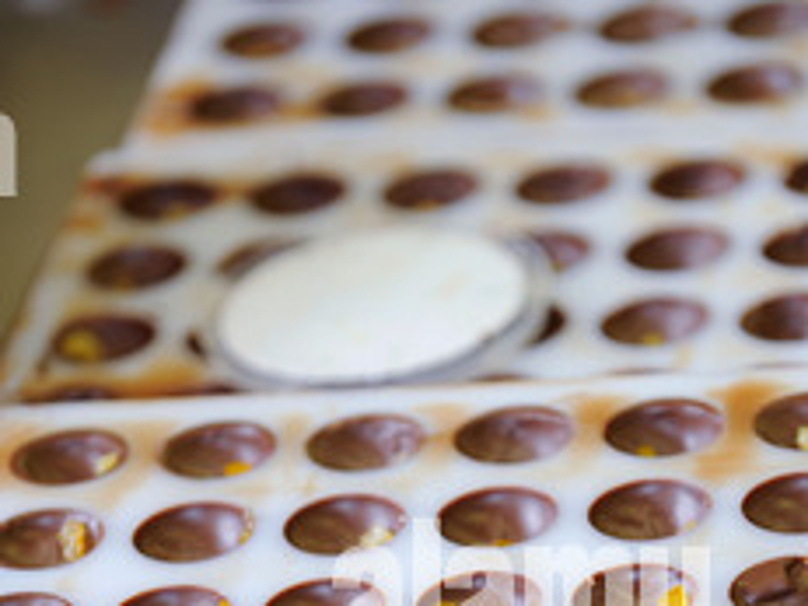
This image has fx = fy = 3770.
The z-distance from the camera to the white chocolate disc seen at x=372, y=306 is 38 inches.
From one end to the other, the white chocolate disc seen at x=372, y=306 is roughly 3 inches.
